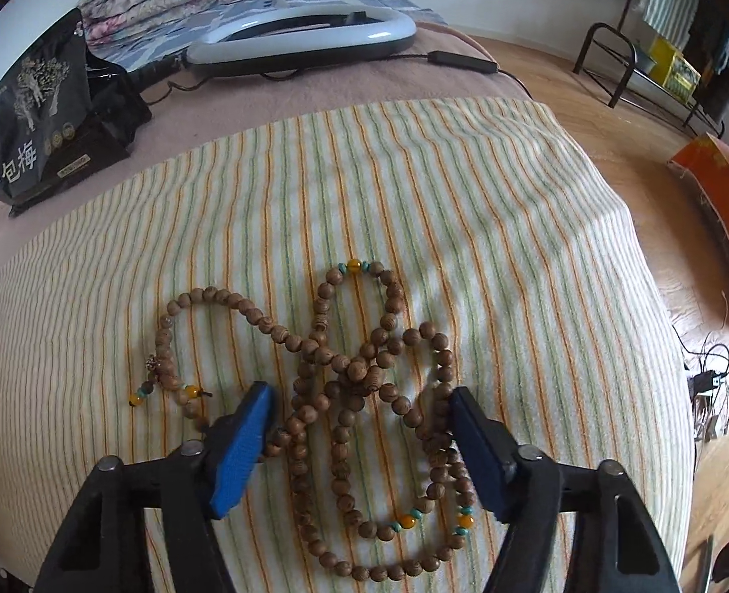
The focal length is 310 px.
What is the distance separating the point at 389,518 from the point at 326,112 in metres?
0.223

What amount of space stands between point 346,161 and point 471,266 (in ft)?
0.282

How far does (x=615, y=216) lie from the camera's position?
14.9 centimetres

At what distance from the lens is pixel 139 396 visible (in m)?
0.104

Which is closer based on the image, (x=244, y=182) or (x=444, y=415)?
(x=444, y=415)

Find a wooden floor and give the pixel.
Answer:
(658, 279)

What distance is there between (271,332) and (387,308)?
0.149 ft

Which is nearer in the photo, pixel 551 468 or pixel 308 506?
pixel 551 468

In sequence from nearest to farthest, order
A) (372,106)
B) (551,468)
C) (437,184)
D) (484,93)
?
(551,468)
(437,184)
(372,106)
(484,93)

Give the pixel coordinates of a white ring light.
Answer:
(304, 37)

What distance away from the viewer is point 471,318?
0.400 feet

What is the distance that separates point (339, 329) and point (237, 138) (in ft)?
0.479

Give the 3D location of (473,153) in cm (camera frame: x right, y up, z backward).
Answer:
(6.4, 8.3, -16.1)

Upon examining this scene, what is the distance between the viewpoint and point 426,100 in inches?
7.32

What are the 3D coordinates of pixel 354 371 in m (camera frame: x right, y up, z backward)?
(-0.003, -0.025, -0.103)

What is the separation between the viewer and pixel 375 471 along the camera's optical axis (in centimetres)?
9.9

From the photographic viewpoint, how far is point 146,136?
0.191 m

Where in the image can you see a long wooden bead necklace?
(355, 401)

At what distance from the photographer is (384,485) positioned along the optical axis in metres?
0.097

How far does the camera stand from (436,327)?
4.70 inches
